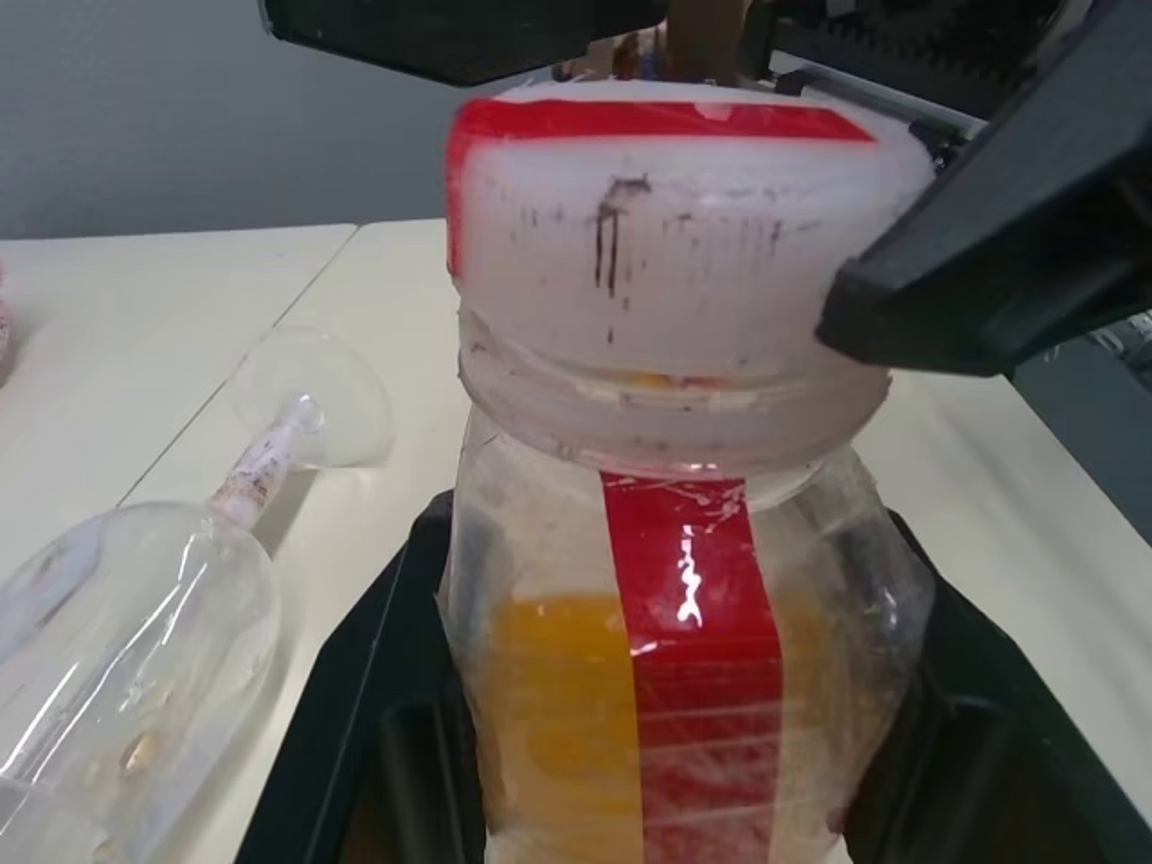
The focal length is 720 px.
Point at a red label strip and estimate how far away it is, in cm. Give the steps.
Position in the image: (693, 598)
Opposite edges: (634, 672), (779, 656)
Size in the image = √((779 − 634)² + (672 − 656)²) = 146 px
Physical size ≈ 1.1 cm
Depth = focal length × physical size ÷ size in the image = 720 × 1.1 ÷ 146 = 5.4 cm
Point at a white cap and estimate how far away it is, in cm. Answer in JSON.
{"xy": [654, 234], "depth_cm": 5.2}
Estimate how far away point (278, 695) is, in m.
0.227
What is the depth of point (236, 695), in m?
0.214
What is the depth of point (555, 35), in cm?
9.5
